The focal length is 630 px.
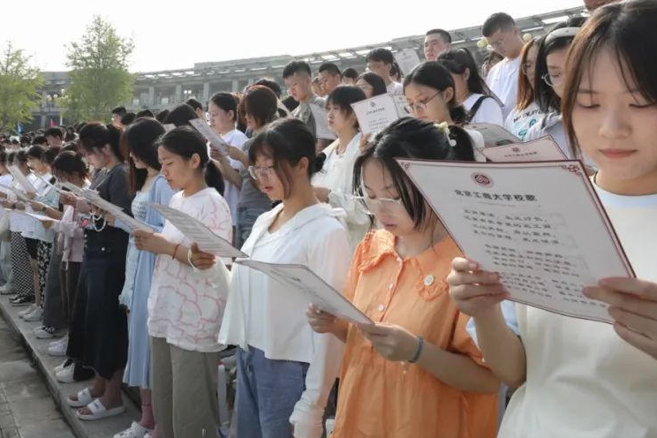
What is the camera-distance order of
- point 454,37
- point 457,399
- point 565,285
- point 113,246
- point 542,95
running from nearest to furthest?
point 565,285 < point 457,399 < point 542,95 < point 113,246 < point 454,37

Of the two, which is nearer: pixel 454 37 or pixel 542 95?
pixel 542 95

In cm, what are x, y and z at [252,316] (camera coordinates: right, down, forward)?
(-32, 40, 258)

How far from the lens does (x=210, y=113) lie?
5263 millimetres

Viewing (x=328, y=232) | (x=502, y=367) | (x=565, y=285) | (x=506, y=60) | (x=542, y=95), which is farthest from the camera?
(x=506, y=60)

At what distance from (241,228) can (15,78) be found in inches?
1499

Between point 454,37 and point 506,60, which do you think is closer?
point 506,60

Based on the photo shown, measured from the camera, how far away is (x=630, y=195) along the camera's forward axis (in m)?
1.16

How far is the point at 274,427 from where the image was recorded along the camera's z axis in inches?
95.4

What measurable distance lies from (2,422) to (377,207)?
448 cm

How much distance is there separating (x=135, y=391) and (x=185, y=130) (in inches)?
94.8

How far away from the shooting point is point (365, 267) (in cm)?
209

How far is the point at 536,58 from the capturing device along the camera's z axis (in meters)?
2.89

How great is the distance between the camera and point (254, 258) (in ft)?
8.67

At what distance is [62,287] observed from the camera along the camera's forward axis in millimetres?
6016

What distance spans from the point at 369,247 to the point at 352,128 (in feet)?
6.82

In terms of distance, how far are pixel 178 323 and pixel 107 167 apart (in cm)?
218

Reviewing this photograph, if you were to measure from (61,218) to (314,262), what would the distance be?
406cm

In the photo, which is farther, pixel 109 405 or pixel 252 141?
pixel 109 405

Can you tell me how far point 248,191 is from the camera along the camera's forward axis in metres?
4.41

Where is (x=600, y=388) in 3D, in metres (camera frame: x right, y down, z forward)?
(0.47, 0.29, 1.13)

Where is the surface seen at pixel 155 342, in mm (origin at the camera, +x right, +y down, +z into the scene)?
(-926, 658, 3328)

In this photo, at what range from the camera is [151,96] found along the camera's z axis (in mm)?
45620
